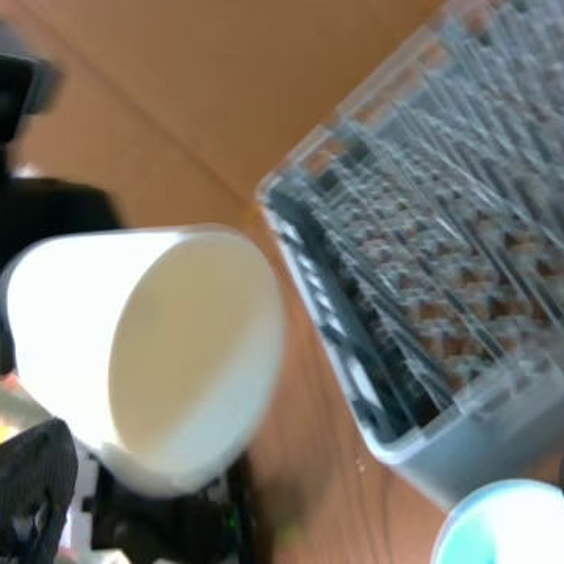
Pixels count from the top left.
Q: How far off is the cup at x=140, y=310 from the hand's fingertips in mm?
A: 63
